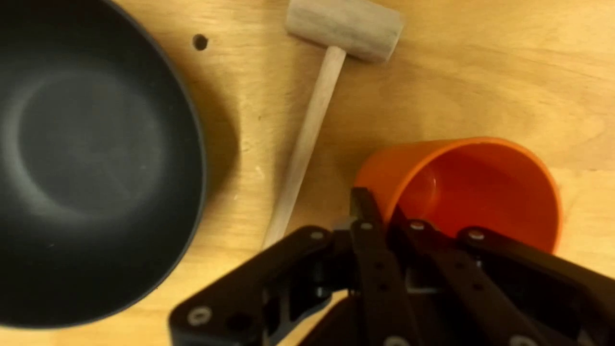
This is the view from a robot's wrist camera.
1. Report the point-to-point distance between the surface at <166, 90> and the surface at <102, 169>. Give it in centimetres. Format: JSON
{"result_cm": 7.3}
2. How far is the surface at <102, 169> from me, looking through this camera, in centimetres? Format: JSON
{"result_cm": 22.9}
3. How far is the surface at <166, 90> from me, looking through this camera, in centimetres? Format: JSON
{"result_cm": 20.4}
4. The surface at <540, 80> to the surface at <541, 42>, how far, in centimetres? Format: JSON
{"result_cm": 2.4}
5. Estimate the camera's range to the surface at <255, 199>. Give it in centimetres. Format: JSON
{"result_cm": 23.8}
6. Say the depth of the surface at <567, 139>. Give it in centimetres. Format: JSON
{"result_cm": 23.8}
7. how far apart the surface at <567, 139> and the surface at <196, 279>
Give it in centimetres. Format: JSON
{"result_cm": 27.1}
